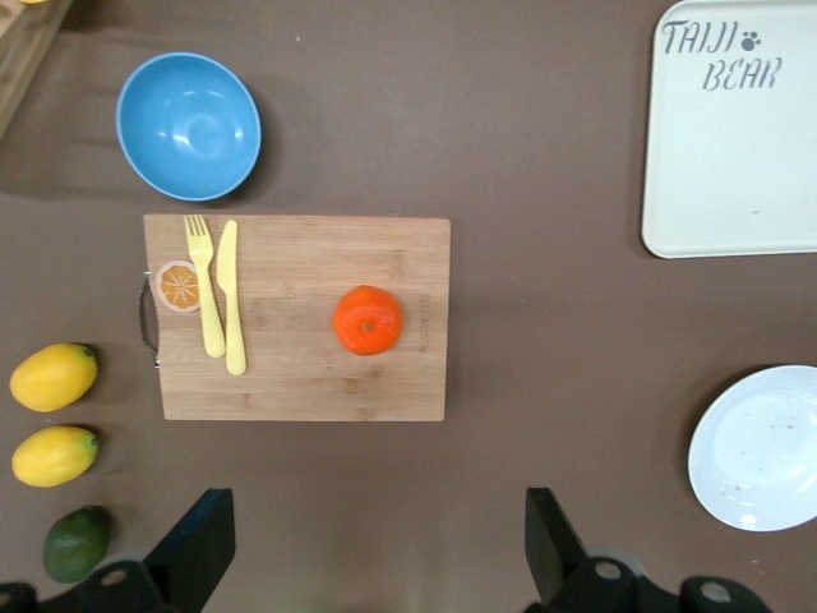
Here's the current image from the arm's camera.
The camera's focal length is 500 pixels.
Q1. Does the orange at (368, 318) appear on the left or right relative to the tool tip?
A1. left

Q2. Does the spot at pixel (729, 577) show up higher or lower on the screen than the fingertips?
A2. lower

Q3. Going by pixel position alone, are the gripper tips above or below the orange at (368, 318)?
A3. below

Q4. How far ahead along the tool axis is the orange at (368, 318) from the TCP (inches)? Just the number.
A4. 13.4

